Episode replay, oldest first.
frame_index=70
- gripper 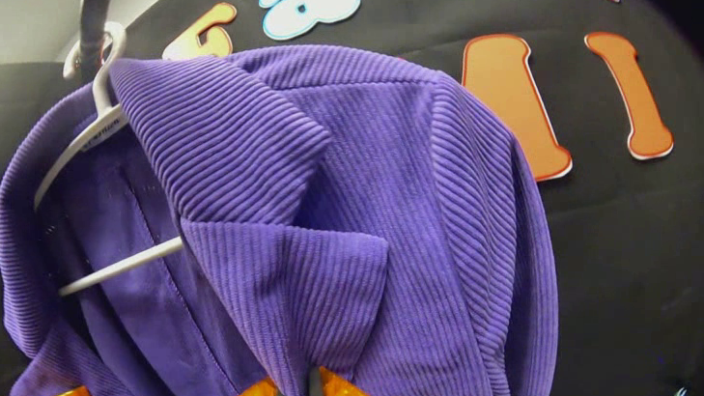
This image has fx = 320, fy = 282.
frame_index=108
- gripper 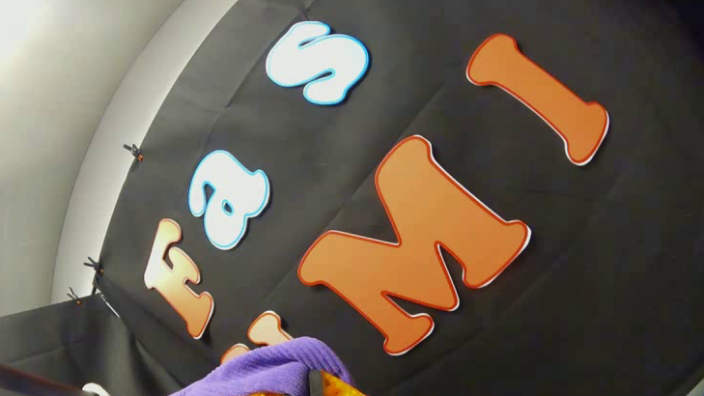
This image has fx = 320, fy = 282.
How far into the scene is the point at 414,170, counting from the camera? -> 21.0 inches
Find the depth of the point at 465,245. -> 19.8 inches
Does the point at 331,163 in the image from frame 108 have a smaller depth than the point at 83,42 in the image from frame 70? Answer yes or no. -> no
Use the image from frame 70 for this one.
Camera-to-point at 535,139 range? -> 18.1 inches
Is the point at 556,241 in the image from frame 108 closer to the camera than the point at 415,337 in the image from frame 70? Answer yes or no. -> no
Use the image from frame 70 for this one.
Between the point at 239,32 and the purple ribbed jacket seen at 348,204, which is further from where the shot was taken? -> the point at 239,32
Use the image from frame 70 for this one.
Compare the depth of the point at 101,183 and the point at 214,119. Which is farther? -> the point at 101,183
